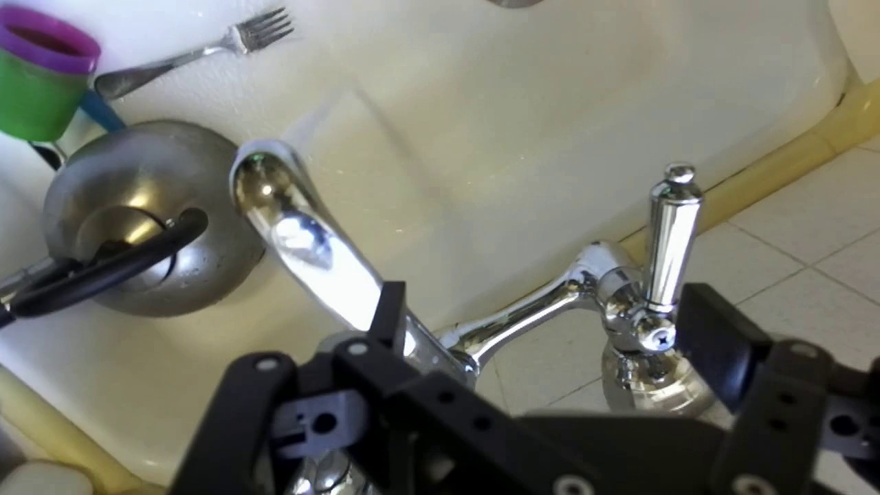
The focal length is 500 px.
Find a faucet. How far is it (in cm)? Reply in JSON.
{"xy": [652, 382], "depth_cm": 29.4}
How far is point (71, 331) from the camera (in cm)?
48.7
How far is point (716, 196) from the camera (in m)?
0.41
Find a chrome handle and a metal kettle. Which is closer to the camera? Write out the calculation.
Chrome handle: pixel (676, 194), depth ≈ 19.5 cm
Metal kettle: pixel (154, 246), depth ≈ 35.5 cm
Comparison: 19.5 < 35.5
Closer to the camera: chrome handle
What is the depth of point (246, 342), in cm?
59.6
